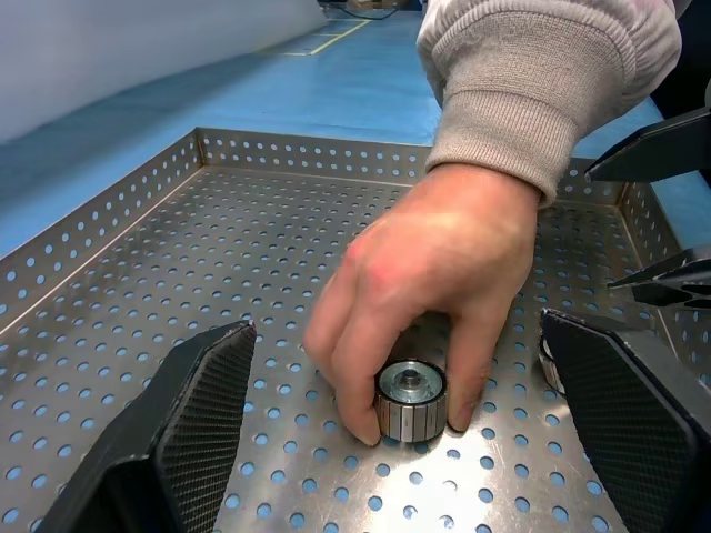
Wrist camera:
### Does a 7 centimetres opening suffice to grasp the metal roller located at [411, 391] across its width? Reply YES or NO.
YES

